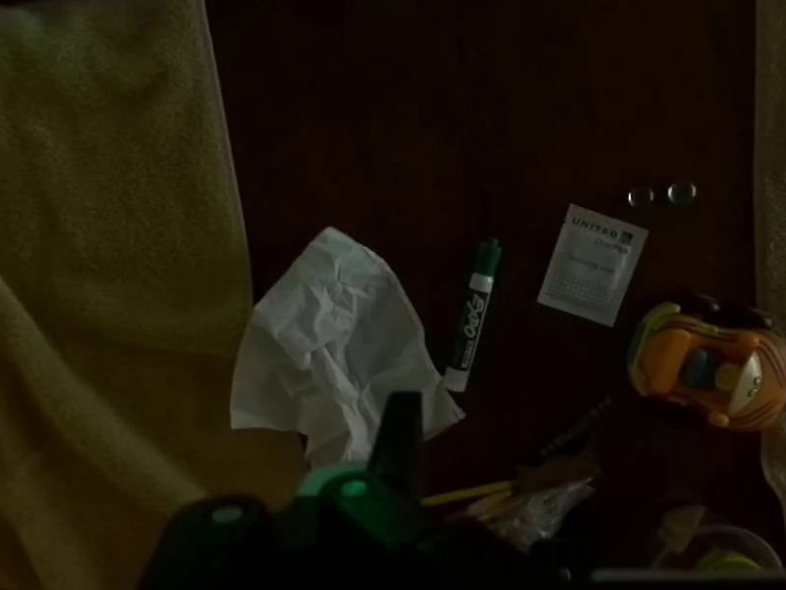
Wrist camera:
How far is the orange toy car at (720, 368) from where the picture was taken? 20.2in
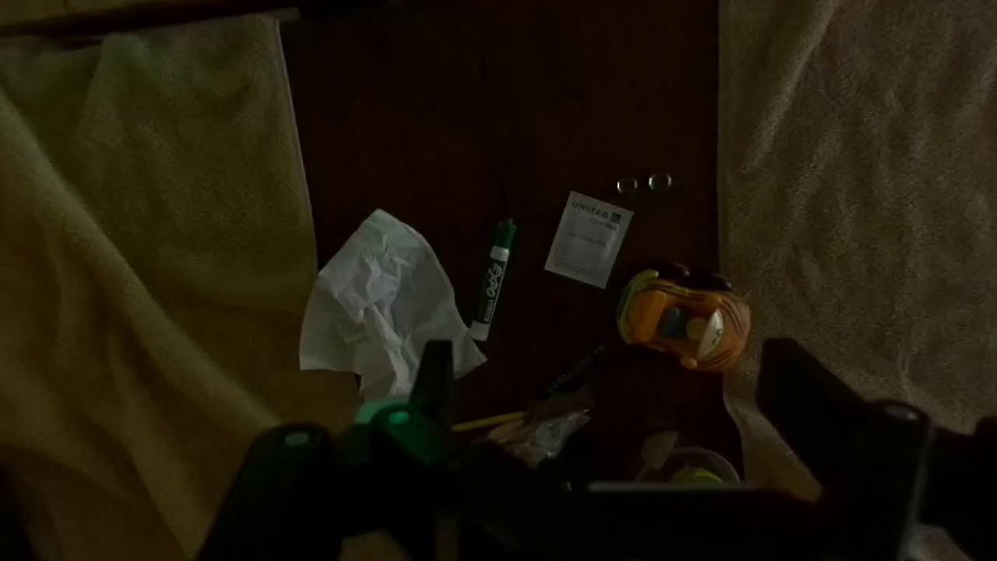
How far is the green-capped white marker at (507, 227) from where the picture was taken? 21.3in
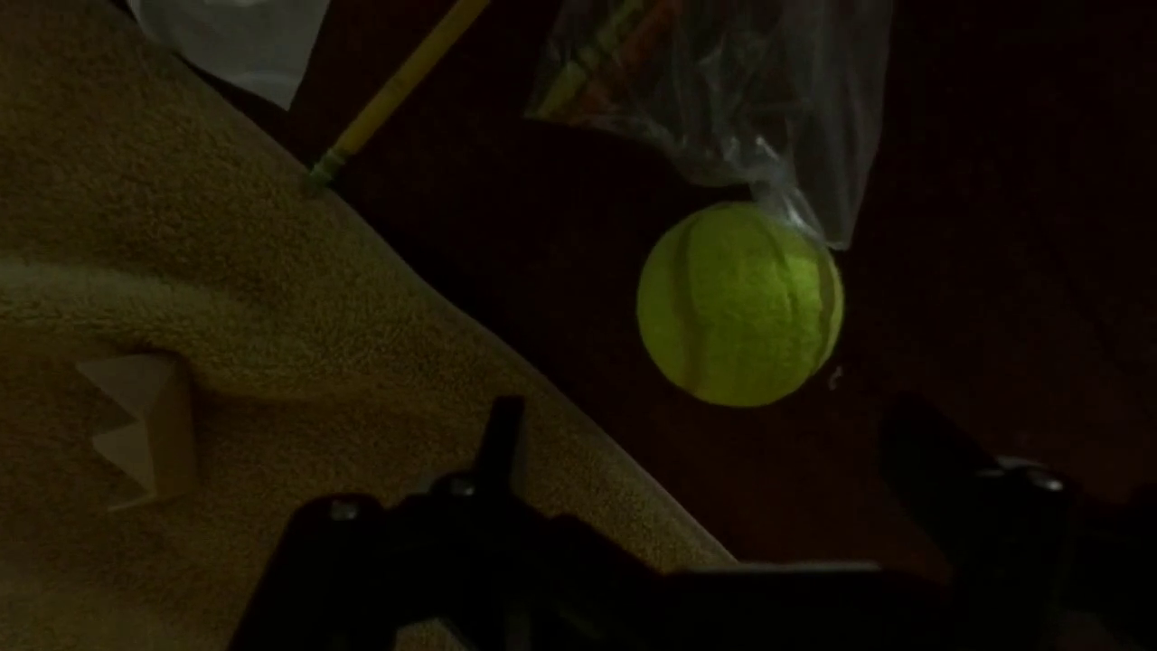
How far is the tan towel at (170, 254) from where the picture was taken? 8.5in
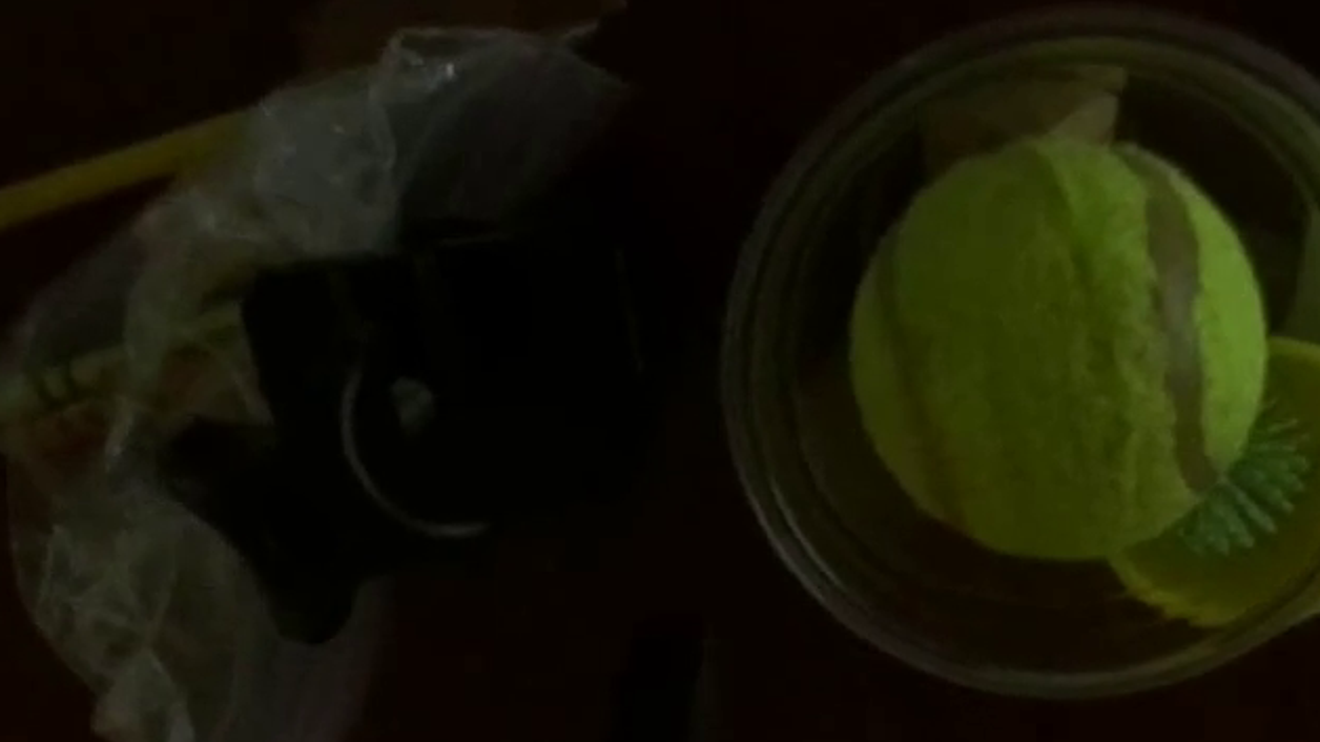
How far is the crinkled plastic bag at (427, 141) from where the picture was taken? 10.1in
